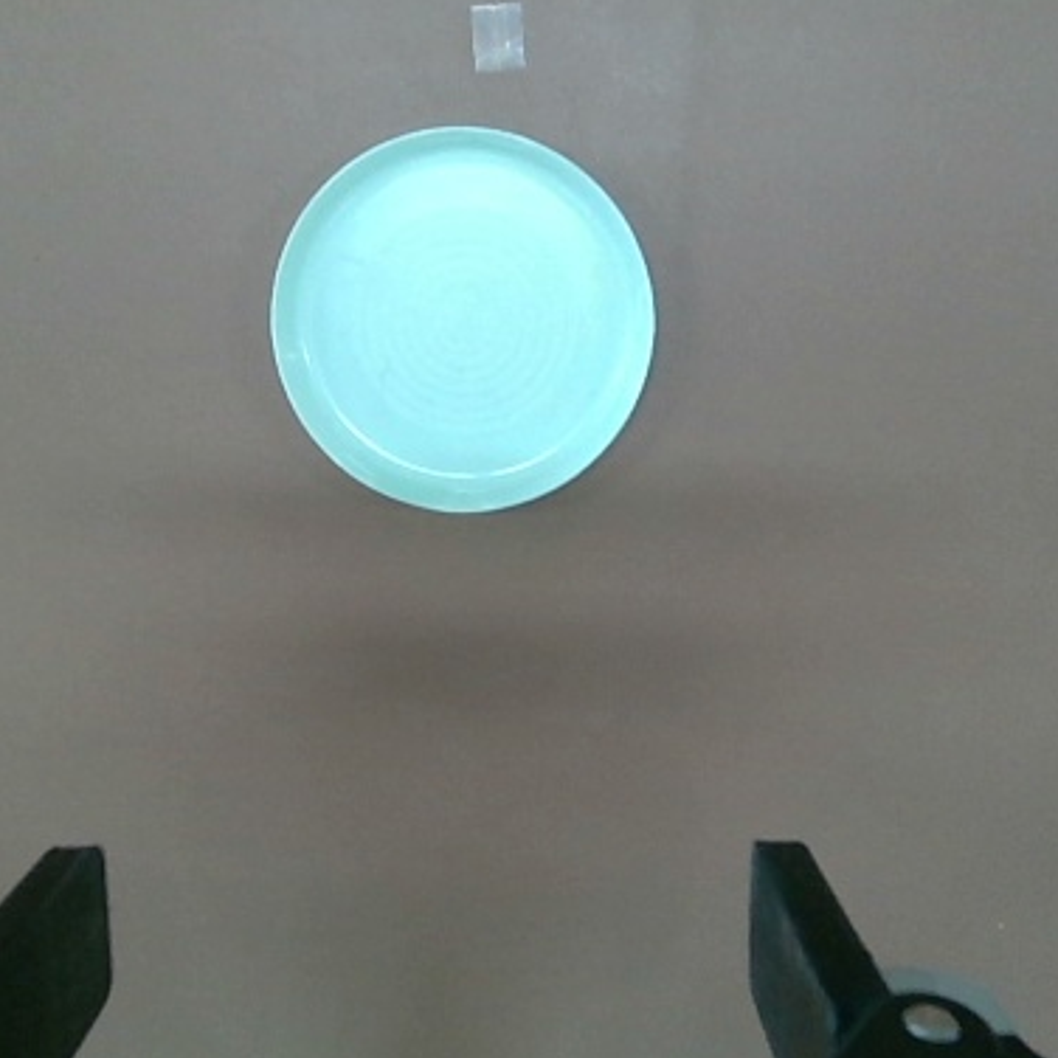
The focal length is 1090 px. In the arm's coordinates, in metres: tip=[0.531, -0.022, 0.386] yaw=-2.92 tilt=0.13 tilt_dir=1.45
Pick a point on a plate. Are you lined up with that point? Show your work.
Plate: at (462, 302)
Where the gripper would land: (512, 414)
Offset right in the picture ~ -0.023 m
Offset up in the picture ~ 0.055 m
Picture right, in the arm's axes = (cos(yaw), sin(yaw)) = (cos(-2.92), sin(-2.92)) = (-0.976, -0.220)
Picture up, in the arm's axes = (-sin(yaw), cos(yaw)) = (0.220, -0.976)
Move = offset right * picture right + offset up * picture up = -0.023 * (-0.976, -0.220) + 0.055 * (0.220, -0.976) = (0.035, -0.049) m
Target = tip + move = (0.531, -0.022) + (0.035, -0.049) = (0.566, -0.071) m
Length of the move = sqrt(0.035**2 + (-0.049)**2) = 0.060 m
Lined up (within 0.02 m)? 0.060 >= 0.02, so no
